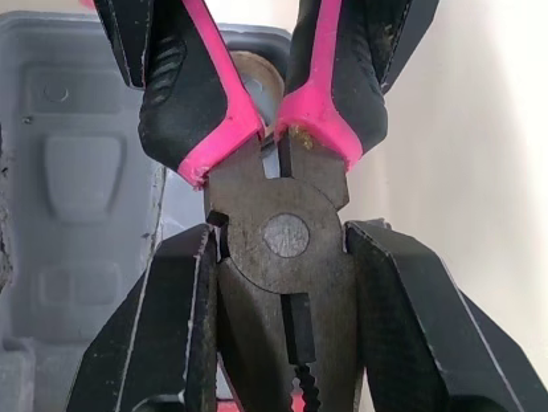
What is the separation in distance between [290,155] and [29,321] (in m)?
0.104

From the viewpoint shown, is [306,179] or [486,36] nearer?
[306,179]

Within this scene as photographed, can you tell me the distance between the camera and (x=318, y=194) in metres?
0.094

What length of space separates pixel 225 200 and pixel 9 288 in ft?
0.315

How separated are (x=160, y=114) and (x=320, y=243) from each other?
0.119 ft

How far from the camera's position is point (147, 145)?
93mm

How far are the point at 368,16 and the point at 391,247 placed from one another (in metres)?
0.050

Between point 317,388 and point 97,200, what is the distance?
4.53 inches

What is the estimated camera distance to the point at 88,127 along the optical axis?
0.578 ft

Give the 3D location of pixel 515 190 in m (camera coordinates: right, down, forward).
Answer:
(0.107, -0.007, 0.238)

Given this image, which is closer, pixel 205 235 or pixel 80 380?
pixel 80 380

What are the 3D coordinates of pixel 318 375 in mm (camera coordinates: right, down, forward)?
(7, 27, 83)

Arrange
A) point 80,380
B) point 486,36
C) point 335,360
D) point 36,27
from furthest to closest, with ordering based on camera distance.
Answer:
point 486,36, point 36,27, point 335,360, point 80,380

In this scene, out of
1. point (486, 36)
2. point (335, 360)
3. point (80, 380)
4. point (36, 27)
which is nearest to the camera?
point (80, 380)

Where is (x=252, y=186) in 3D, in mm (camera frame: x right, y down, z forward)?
(-4, -4, 92)

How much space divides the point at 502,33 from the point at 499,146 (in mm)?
61

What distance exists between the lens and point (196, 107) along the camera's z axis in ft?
0.299

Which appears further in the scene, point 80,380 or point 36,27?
point 36,27

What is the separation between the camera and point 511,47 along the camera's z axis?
0.260 metres

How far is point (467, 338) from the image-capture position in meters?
0.065

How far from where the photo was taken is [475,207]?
0.752 feet

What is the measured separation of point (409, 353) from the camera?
0.068 metres

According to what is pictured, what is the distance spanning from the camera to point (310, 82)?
97 mm
